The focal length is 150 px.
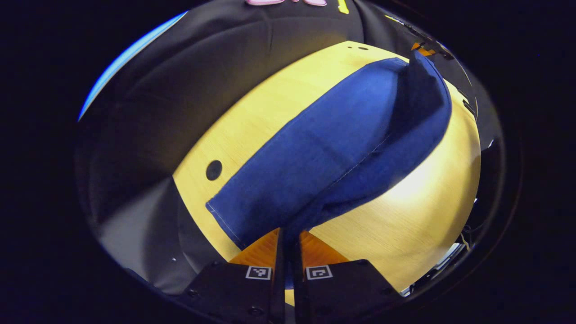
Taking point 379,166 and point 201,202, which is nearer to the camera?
point 379,166

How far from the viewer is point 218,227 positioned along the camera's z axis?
270 millimetres

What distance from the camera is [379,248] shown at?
0.17m

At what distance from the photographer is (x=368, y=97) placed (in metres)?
0.23

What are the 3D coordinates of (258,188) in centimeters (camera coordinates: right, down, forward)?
(-5.1, 4.9, 25.1)

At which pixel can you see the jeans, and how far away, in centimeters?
(324, 153), 23.6 centimeters

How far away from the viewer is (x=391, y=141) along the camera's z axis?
19.6 cm

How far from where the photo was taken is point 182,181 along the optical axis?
346 mm

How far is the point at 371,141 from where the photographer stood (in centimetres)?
21.3

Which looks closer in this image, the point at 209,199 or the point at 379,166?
the point at 379,166

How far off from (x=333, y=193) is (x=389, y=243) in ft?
0.53

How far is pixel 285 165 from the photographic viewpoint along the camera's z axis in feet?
0.82

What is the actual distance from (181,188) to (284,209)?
1.083 ft

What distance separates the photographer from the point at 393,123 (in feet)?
0.67

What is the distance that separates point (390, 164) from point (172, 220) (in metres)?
0.58

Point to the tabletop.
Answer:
(418,234)

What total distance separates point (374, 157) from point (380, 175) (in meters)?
0.04

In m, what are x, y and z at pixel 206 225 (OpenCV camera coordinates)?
(-0.196, 0.169, 0.281)
